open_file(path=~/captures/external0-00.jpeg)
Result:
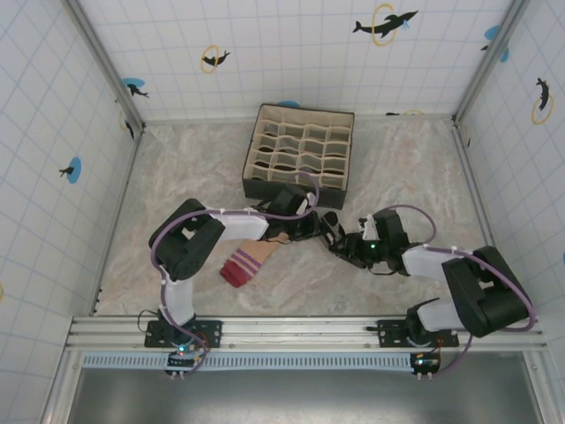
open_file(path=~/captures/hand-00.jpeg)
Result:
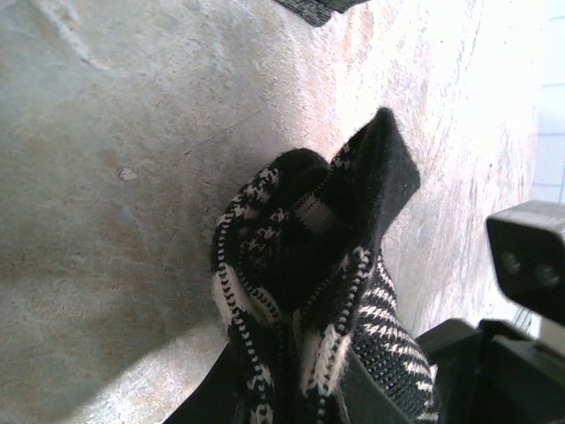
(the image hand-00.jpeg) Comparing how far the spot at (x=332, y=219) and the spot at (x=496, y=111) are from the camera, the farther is the spot at (x=496, y=111).
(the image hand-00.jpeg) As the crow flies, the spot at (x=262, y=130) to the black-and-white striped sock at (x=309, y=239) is 42 millimetres.
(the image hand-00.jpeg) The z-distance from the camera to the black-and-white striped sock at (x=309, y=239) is 91 millimetres.
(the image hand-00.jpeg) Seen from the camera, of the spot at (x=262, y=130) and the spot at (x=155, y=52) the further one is the spot at (x=262, y=130).
